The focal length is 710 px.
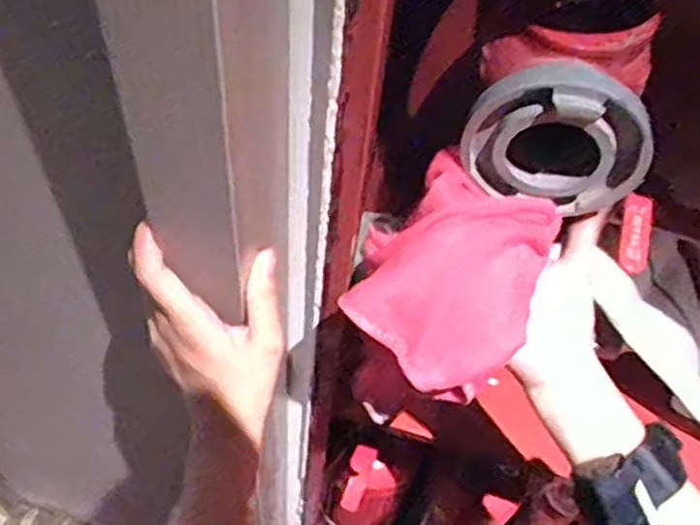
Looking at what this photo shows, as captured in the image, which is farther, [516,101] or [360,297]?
[360,297]

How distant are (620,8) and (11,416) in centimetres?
123.1

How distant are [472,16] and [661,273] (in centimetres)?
31.4

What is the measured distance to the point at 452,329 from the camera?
1.389ft

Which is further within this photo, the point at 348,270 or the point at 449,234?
the point at 348,270

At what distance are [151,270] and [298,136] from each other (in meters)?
0.112

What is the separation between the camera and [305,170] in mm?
427

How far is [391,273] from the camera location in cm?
42.6

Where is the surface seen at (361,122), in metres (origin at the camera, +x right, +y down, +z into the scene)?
(0.006, -0.073, 0.369)

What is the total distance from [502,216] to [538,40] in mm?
103

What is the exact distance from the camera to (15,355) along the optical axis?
1.220 metres

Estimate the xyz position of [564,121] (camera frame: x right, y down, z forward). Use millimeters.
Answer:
(116, -76, 385)

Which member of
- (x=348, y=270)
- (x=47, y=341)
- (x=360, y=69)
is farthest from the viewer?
(x=47, y=341)

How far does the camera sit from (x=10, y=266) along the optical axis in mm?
1127

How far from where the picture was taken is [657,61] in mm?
426

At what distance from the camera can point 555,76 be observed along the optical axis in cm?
37.9

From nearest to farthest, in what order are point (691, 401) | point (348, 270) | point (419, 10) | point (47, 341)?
point (348, 270) < point (419, 10) < point (691, 401) < point (47, 341)

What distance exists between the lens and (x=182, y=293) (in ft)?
1.249

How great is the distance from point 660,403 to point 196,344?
0.484m

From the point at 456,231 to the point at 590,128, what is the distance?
0.094 metres

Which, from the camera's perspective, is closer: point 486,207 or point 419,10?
point 486,207

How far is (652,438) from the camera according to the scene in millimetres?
438

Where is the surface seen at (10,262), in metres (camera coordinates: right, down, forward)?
(-0.534, -0.001, 1.119)
